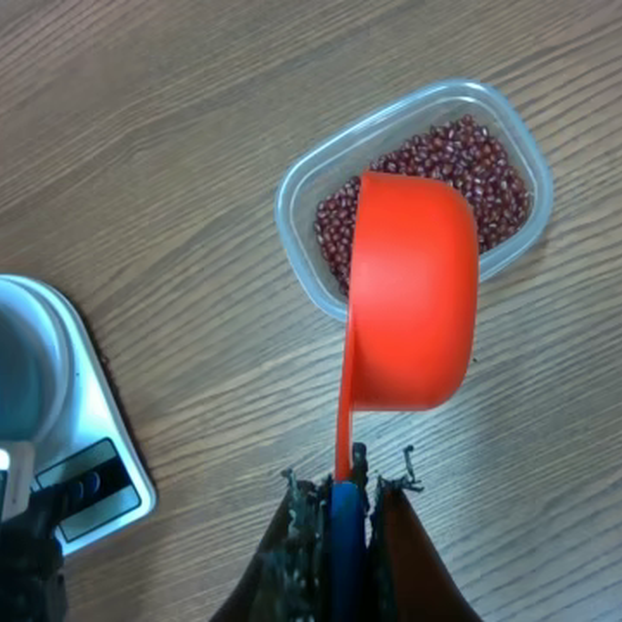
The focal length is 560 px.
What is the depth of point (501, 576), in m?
0.37
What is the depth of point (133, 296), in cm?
43.7
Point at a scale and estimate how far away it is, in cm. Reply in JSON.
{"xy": [87, 456], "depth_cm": 40.5}
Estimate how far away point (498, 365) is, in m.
0.39
